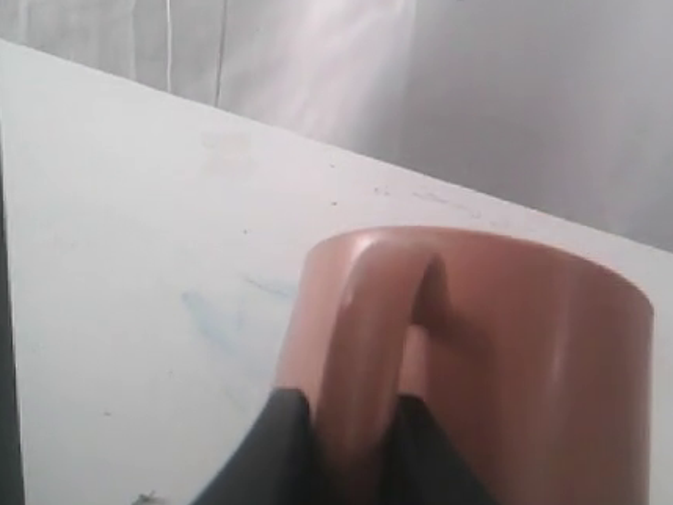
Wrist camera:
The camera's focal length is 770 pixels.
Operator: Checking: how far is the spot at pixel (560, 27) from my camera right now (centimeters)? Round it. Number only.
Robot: 49
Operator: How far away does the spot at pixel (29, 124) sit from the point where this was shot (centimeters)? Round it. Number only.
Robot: 46
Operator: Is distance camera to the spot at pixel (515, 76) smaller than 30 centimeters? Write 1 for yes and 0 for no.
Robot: 0
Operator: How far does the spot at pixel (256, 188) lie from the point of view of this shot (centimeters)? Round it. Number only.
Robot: 43
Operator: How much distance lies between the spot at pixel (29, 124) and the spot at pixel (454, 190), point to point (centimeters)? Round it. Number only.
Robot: 26
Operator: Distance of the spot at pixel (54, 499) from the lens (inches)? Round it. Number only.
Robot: 9
